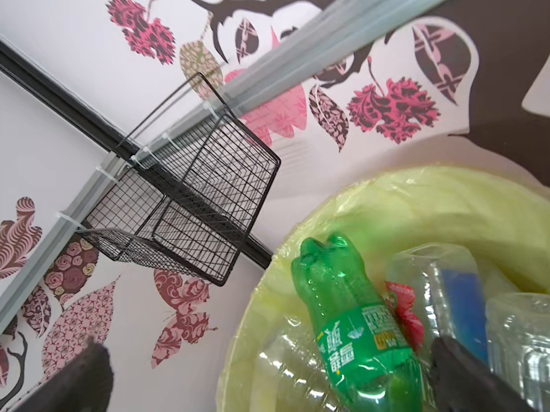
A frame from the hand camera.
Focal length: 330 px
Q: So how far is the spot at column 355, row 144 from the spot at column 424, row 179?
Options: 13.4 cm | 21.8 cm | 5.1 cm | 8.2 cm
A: 13.4 cm
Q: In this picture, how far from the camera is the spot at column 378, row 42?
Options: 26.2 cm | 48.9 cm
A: 26.2 cm
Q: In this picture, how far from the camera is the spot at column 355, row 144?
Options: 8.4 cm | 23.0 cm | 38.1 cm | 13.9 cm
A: 38.1 cm
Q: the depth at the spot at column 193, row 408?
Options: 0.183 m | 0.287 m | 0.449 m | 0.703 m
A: 0.703 m
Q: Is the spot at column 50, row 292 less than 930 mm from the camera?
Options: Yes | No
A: Yes
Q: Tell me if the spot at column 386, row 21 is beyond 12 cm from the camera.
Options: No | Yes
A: Yes
